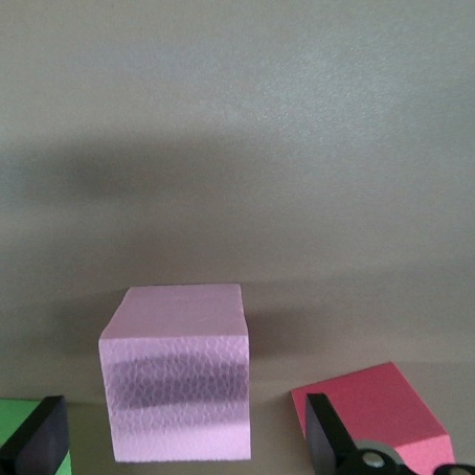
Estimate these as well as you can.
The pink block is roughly 5.8 centimetres across.
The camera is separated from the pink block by 16.2 centimetres.
